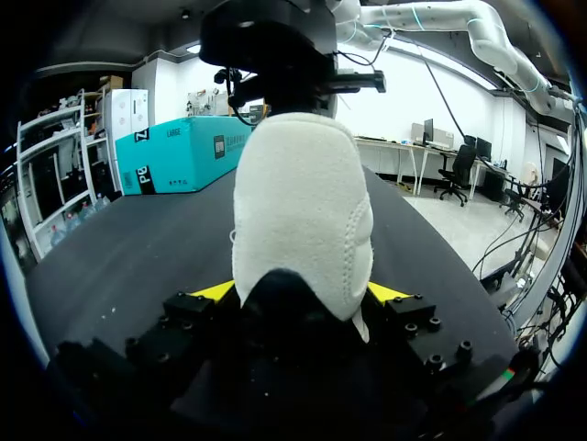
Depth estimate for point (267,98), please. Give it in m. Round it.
0.14 m, roughly.
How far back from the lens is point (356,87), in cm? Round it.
Its depth is about 12 cm.
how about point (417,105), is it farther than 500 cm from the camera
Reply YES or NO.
NO.
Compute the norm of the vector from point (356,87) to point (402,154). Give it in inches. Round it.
Roughly 137 in.
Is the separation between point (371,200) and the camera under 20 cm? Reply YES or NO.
NO.
